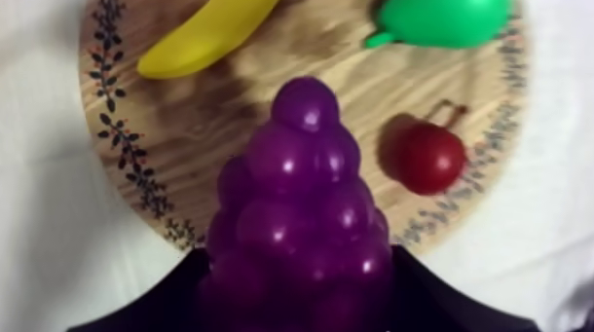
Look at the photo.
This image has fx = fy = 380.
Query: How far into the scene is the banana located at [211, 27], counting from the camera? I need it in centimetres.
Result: 20.4 cm, roughly.
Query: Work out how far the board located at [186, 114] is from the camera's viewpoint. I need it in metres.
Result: Looks like 0.246 m.
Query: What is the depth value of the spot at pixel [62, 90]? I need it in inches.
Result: That's 9.1 in.
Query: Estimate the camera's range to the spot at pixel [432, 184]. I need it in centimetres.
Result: Close to 23.8 cm.
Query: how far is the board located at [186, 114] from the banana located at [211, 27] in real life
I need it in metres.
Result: Straight line: 0.066 m.
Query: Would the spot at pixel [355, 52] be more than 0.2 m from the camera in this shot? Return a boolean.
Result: true
